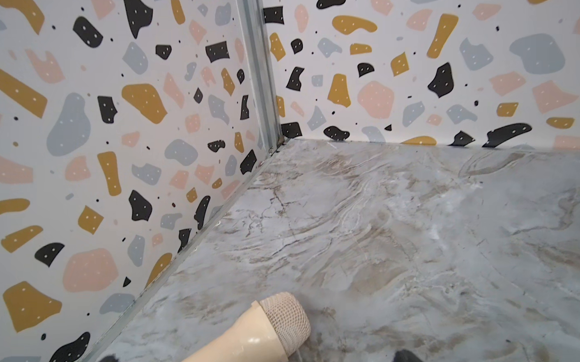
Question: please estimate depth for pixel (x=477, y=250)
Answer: roughly 29.0 cm

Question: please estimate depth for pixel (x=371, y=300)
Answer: roughly 25.7 cm

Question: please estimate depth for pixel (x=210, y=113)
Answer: roughly 44.5 cm

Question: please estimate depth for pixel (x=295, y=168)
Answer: roughly 46.4 cm

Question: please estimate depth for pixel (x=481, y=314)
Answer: roughly 23.7 cm

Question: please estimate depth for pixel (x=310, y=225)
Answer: roughly 35.1 cm

